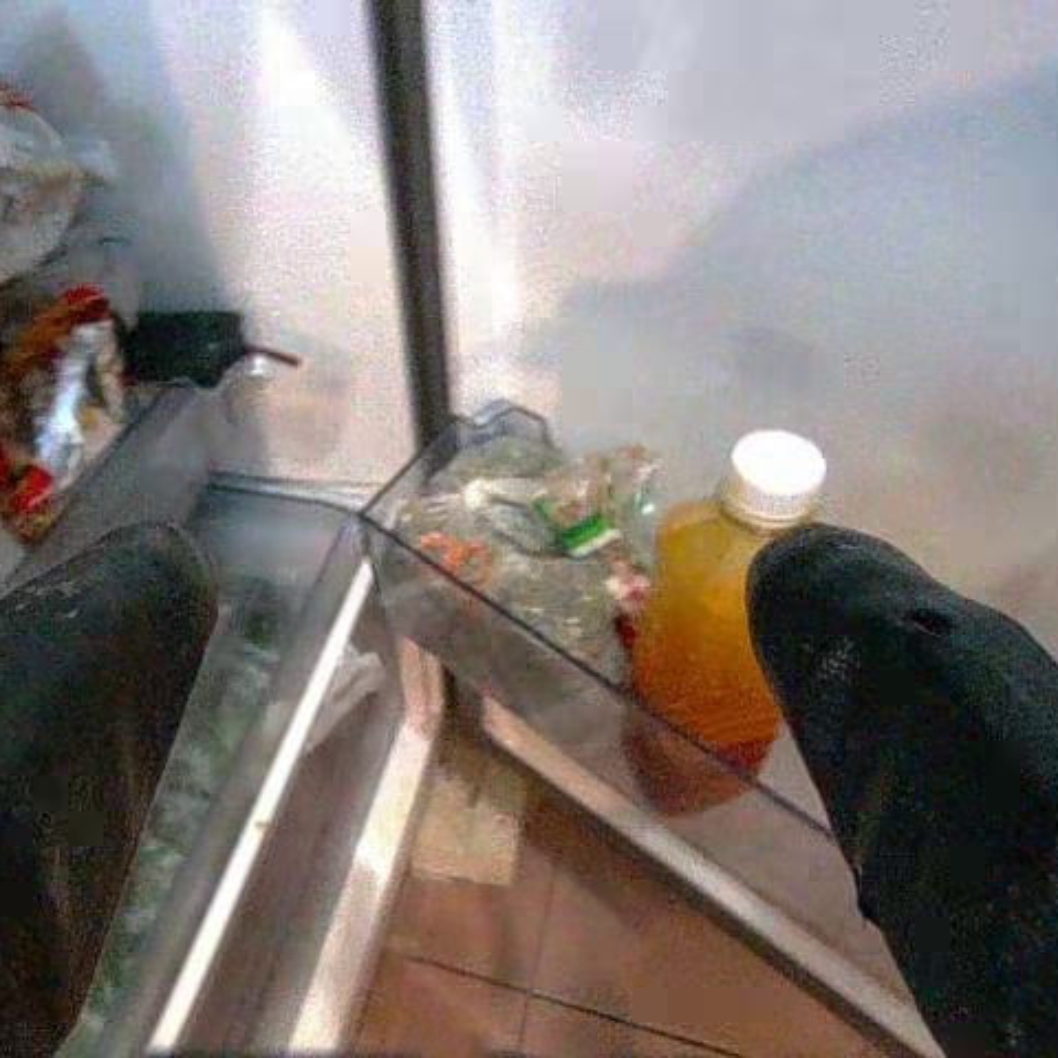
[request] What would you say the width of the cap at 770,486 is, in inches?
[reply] Something like 1.0 inches.
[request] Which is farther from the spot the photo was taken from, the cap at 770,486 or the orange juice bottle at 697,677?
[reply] The orange juice bottle is the more distant one.
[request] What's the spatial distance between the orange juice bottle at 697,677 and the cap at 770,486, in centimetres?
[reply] 8.2 centimetres or so.
